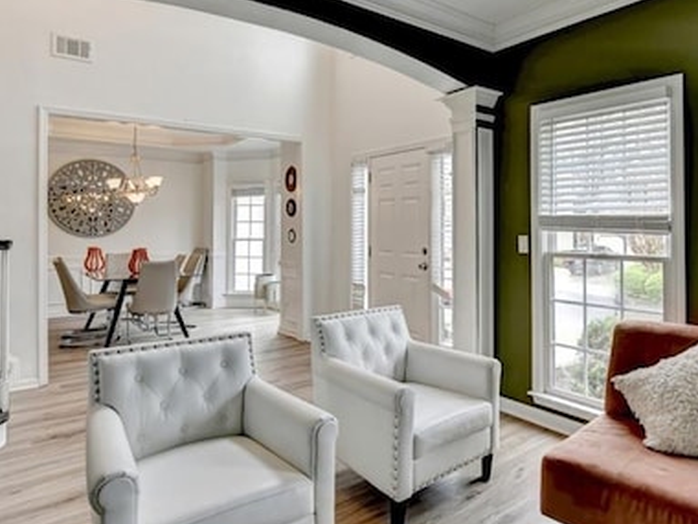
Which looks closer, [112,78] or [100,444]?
[100,444]

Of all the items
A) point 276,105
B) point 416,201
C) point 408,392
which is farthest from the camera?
point 276,105

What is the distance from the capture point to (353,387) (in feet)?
7.89

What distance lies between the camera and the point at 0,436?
3.35m

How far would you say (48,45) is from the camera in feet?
14.8

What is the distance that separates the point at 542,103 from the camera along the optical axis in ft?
10.3

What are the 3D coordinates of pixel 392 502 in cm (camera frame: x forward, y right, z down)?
(223, 19, 101)

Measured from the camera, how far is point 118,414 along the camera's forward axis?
2.01 meters

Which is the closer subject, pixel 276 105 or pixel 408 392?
pixel 408 392

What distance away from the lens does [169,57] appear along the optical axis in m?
5.00

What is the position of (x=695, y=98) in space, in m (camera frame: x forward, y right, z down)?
(2.38, 1.75, -0.82)

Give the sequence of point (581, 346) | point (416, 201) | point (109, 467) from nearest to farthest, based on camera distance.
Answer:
1. point (109, 467)
2. point (581, 346)
3. point (416, 201)

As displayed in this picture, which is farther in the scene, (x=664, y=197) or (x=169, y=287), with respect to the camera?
(x=169, y=287)

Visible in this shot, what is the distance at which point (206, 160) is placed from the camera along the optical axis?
29.1 feet

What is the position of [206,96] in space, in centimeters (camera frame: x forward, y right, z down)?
(521, -137, -164)

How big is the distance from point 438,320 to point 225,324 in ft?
12.0

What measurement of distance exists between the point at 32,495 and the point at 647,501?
274cm

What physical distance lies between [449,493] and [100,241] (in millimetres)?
7263

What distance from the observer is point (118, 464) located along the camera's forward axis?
62.6 inches

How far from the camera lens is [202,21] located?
5.14 metres

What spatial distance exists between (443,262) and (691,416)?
2704 millimetres

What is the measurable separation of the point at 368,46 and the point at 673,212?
193 cm

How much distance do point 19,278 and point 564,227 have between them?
4.17 meters
